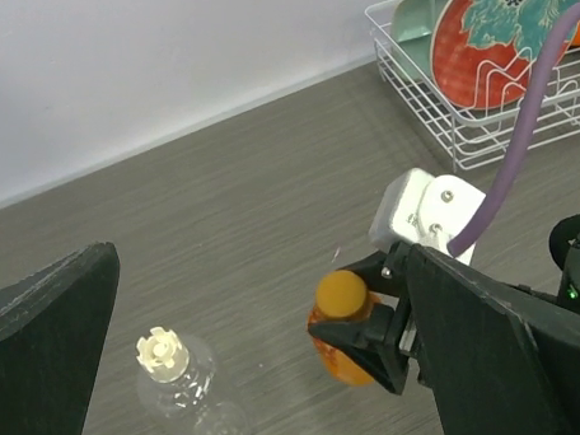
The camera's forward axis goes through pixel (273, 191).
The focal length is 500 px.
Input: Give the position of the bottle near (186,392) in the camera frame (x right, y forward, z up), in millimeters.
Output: -65, 371, -150
